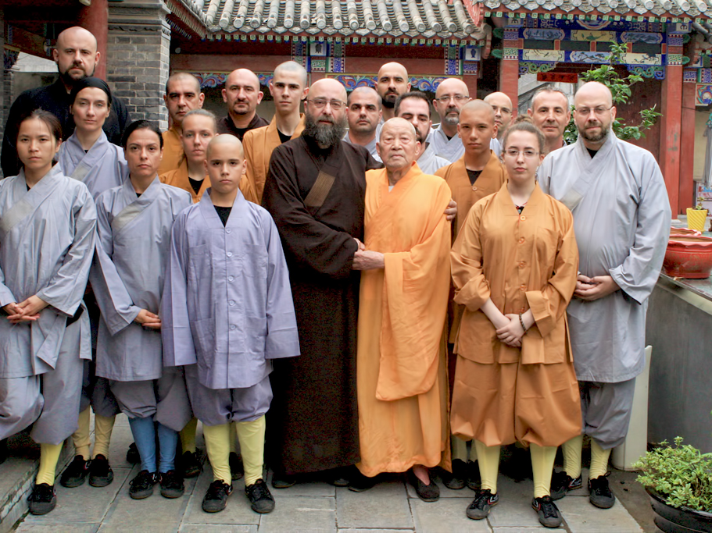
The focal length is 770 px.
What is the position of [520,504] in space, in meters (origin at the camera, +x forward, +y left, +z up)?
(3.59, -0.76, -1.10)

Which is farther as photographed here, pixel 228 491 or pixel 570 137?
pixel 570 137

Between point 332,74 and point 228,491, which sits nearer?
point 228,491

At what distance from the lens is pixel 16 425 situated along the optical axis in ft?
10.7

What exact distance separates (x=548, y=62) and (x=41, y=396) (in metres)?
10.0

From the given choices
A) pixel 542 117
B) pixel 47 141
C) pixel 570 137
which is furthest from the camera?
pixel 570 137

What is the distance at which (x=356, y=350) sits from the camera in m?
3.69

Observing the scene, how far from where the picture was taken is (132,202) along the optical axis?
350 centimetres

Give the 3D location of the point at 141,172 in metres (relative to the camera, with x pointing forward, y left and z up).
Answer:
(3.49, 0.97, 0.43)

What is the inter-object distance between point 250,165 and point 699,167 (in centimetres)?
1298

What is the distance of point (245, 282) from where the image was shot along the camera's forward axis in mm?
3387

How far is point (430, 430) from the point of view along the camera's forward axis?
3637 mm

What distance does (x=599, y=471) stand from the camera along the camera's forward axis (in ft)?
12.0

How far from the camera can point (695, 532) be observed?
2954 millimetres

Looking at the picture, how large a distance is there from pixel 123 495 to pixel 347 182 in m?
1.79

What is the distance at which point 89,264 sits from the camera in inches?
134

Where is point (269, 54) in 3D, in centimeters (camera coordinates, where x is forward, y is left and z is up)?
(1157, 130, 319)

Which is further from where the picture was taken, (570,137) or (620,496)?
(570,137)

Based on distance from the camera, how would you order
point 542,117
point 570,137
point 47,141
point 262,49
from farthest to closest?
1. point 262,49
2. point 570,137
3. point 542,117
4. point 47,141

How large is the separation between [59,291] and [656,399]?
3.24 meters

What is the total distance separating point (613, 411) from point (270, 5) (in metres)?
9.78

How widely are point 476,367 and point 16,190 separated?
2186 mm

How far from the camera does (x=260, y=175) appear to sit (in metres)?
3.96
